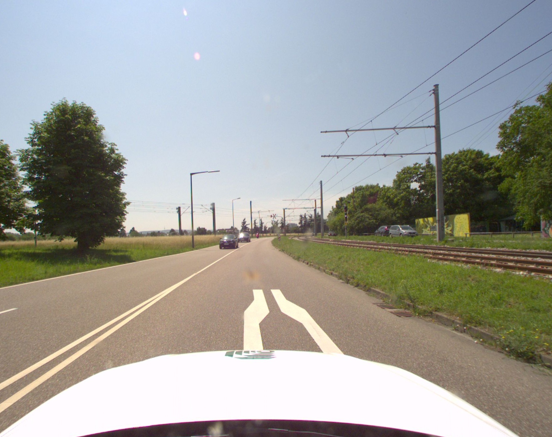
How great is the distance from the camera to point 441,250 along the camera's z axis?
1589cm

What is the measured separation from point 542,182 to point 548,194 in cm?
230

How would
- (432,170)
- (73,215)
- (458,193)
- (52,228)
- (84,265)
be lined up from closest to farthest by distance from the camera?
(84,265)
(73,215)
(52,228)
(458,193)
(432,170)

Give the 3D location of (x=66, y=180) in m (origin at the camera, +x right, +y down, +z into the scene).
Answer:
(-14.06, -2.52, 19.06)

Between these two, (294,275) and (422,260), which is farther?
(294,275)

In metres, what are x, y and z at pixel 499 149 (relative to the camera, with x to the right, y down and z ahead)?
(17.96, -5.46, 27.18)

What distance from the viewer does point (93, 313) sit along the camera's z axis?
5.76 meters

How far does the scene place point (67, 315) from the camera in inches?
223

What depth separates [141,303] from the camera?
261 inches

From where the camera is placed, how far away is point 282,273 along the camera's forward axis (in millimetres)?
12343

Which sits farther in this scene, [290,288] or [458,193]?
[458,193]

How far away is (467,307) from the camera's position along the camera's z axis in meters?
5.52

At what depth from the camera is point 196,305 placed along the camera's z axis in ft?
21.4

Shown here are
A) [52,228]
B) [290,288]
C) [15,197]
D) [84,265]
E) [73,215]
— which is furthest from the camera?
[52,228]

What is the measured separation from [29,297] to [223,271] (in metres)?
7.28

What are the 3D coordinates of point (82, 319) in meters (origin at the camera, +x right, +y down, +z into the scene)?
(-3.79, 1.93, 5.45)

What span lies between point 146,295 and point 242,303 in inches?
109

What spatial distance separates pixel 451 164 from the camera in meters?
57.9

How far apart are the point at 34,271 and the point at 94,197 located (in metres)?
8.00

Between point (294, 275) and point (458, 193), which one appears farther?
point (458, 193)

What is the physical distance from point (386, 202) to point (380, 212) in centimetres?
454

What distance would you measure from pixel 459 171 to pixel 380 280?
56.7m

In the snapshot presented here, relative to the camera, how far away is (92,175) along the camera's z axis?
64.8ft
